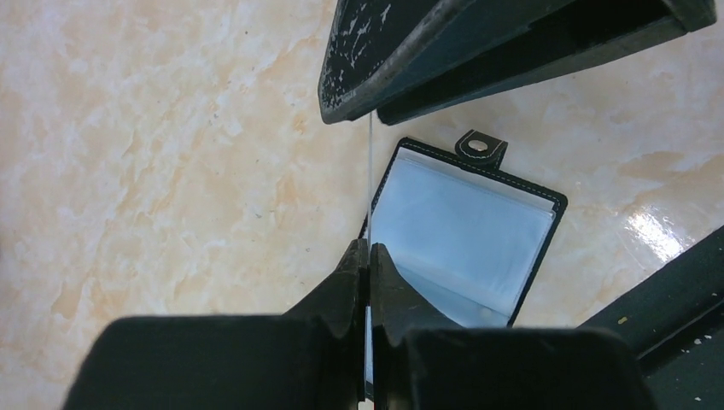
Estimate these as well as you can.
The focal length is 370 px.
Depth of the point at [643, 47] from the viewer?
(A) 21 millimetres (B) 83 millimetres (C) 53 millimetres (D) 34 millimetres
B
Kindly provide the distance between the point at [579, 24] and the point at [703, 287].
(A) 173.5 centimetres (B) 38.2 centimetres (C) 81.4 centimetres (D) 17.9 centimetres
D
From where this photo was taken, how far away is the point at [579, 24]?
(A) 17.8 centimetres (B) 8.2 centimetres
B
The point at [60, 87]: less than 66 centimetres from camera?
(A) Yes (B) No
A
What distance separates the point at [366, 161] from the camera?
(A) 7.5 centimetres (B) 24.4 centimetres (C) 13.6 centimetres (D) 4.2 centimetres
B
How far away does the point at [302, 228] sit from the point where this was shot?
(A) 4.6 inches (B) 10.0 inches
B
